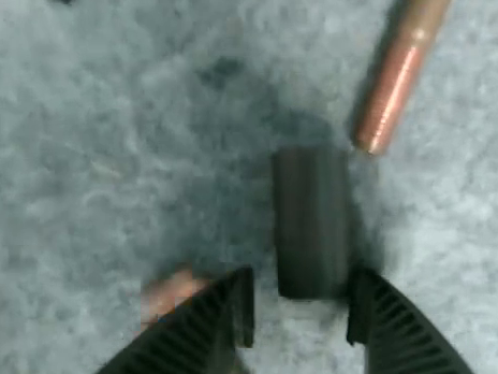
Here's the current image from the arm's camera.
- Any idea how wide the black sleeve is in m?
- about 0.020 metres
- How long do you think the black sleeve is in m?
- about 0.037 metres
